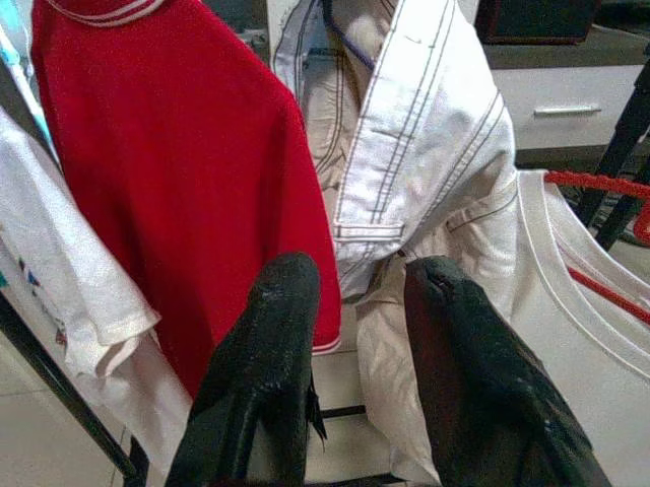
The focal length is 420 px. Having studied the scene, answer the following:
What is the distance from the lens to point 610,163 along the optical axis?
43.4 centimetres

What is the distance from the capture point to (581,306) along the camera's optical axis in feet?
0.94

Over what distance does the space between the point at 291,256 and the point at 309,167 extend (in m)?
0.12

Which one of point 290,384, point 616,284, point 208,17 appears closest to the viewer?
point 290,384

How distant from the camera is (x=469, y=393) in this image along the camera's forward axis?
6.3 centimetres

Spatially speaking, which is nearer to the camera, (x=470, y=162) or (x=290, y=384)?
(x=290, y=384)

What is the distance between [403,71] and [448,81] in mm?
27

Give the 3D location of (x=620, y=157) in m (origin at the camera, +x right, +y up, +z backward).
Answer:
(0.307, 0.092, -0.424)

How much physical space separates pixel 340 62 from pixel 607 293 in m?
0.26

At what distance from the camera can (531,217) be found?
29.8 cm

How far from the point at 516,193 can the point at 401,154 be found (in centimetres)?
9.4

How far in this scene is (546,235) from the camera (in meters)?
0.29

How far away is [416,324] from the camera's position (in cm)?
9.1

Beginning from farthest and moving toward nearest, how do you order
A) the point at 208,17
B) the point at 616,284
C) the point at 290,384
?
1. the point at 616,284
2. the point at 208,17
3. the point at 290,384

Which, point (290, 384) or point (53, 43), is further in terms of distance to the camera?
point (53, 43)

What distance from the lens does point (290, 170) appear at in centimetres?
20.7

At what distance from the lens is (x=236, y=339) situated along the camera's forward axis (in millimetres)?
68

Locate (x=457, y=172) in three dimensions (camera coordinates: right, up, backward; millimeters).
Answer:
(80, 44, -251)

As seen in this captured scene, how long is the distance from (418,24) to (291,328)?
8.07 inches

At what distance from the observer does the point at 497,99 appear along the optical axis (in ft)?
0.77

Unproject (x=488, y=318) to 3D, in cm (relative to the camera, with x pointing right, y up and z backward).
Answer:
(2.8, -1.3, -7.0)

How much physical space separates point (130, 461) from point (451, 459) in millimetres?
821
